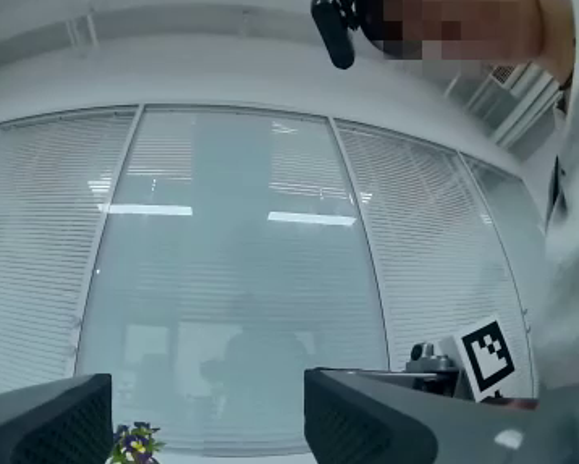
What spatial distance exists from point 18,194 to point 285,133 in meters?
1.394

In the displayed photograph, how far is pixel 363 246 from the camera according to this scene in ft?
3.463

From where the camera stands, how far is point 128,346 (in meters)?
0.598

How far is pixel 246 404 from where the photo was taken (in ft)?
2.097

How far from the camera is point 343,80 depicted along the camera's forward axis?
185.0 cm

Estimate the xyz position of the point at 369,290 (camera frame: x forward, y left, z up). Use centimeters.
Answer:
(96.3, -31.9, -22.1)

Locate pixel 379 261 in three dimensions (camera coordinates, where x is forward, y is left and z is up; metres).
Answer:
(1.045, -0.379, -0.117)

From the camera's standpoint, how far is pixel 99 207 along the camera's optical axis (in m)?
0.788

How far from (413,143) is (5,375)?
2.454 metres

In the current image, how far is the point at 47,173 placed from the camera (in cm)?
78.9

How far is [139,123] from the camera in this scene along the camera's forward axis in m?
1.082

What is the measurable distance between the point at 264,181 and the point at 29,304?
107.5 centimetres

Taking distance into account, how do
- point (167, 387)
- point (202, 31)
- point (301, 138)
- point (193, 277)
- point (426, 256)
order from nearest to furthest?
point (167, 387), point (193, 277), point (426, 256), point (301, 138), point (202, 31)

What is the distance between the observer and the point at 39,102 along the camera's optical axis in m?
0.974

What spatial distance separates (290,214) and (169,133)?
734 millimetres

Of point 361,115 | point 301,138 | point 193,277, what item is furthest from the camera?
point 361,115

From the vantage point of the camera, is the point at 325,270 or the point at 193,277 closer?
the point at 193,277

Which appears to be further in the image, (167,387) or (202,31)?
(202,31)

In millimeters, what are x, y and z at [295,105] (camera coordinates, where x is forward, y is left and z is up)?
(1447, -61, 764)

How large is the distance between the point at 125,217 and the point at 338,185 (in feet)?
3.159

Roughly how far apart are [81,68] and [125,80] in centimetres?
52.8

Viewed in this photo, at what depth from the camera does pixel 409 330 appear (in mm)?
936

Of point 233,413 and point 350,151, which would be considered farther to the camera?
point 350,151
